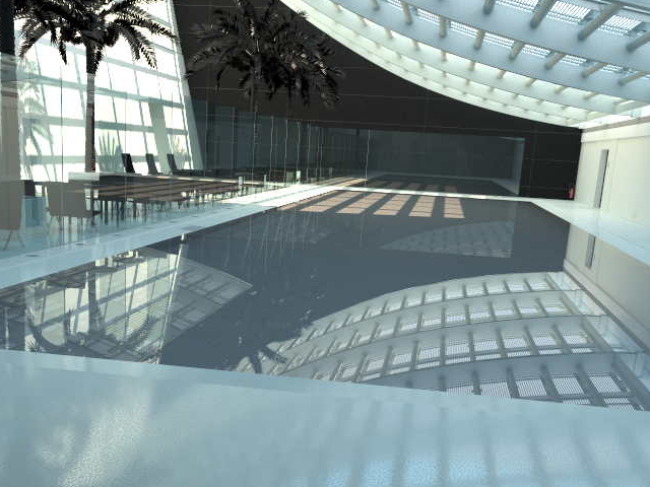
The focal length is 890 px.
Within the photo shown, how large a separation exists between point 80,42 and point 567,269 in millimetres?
16937

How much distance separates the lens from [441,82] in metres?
37.0

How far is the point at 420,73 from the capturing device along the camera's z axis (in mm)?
37046

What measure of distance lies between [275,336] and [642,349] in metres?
3.61

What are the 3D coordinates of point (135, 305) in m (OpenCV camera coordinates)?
(-2.02, 0.66, 9.43)

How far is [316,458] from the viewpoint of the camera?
15.9 ft

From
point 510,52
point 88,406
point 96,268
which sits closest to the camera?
point 88,406

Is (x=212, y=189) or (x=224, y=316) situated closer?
(x=224, y=316)

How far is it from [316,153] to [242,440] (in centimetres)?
3678

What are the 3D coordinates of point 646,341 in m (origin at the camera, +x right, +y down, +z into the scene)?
(3.31, 1.01, 9.23)

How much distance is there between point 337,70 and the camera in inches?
1620

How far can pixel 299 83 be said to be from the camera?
130 feet

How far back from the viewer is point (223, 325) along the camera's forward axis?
8.69 metres

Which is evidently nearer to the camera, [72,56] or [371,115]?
[72,56]

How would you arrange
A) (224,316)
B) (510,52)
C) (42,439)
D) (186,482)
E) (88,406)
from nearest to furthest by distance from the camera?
1. (186,482)
2. (42,439)
3. (88,406)
4. (224,316)
5. (510,52)

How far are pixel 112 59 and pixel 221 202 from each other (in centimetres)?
1318

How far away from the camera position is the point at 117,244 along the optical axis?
14815 millimetres

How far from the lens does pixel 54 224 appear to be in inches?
539

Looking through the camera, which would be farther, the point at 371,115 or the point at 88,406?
the point at 371,115

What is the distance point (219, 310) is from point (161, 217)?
10.0 m

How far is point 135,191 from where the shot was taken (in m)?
17.3

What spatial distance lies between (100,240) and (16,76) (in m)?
3.34

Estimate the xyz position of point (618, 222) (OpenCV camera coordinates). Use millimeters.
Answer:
(8971, -566, 28146)
